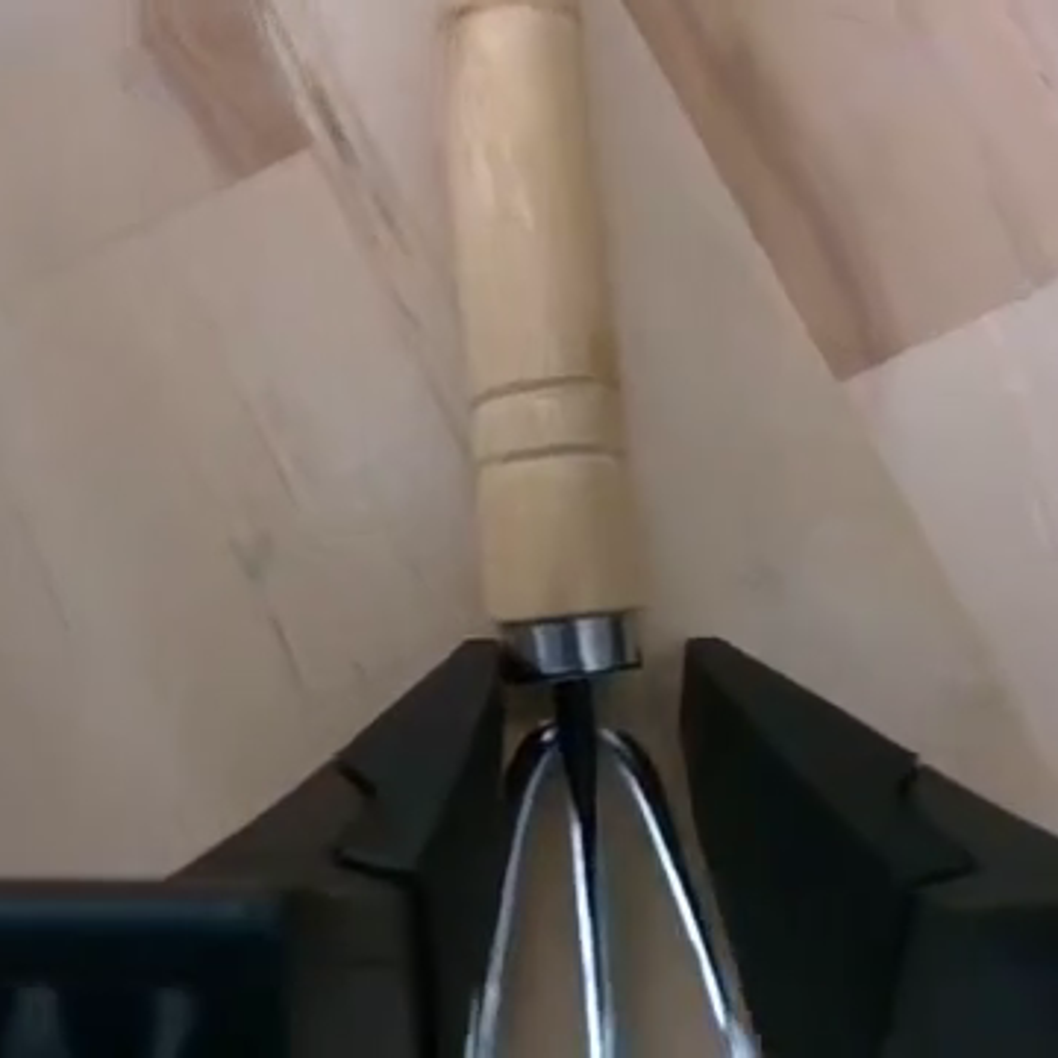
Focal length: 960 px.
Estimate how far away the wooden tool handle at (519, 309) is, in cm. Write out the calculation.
Actual size ≈ 1.3 cm
Endpoints: (466, 314), (607, 303)
Size in pixels = √((607 - 466)² + (314 - 303)²) = 141 px
Distance from the camera = focal length × actual size / size in pixels = 960 × 1.3 / 141 = 8.9 cm
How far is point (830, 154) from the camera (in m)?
0.093
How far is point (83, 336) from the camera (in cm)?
9.3
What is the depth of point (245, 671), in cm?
9.0
